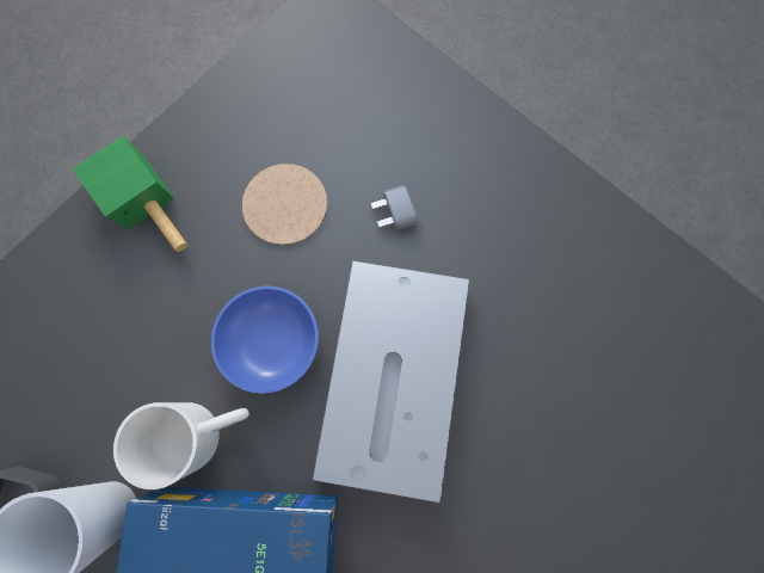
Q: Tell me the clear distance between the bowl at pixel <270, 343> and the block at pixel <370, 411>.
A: Roughly 0.7 inches.
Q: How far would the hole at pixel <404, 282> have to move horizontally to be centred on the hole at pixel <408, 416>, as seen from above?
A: Roughly 5.2 inches.
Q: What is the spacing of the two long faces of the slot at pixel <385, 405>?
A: Roughly 0.7 inches.
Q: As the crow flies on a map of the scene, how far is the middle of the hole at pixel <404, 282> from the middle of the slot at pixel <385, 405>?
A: Roughly 4.8 inches.
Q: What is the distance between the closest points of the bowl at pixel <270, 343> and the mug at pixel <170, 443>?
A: Roughly 0.6 inches.
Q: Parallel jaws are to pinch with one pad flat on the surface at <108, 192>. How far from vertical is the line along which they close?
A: Roughly 0 deg.
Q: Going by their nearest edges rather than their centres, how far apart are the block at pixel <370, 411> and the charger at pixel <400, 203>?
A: Roughly 1.8 inches.
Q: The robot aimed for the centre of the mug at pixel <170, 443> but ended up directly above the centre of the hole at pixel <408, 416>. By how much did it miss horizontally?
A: Roughly 8.9 inches.
